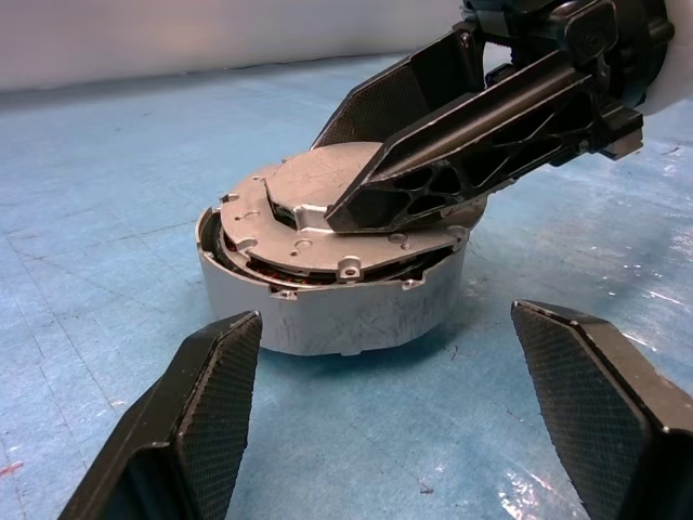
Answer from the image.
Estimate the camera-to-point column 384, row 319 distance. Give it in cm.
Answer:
12.1
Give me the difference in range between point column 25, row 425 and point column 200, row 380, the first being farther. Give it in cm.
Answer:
4.2
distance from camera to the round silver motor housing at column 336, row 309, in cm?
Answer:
11.6
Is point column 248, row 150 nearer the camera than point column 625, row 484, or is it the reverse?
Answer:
point column 625, row 484
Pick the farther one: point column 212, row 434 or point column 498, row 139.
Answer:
point column 498, row 139
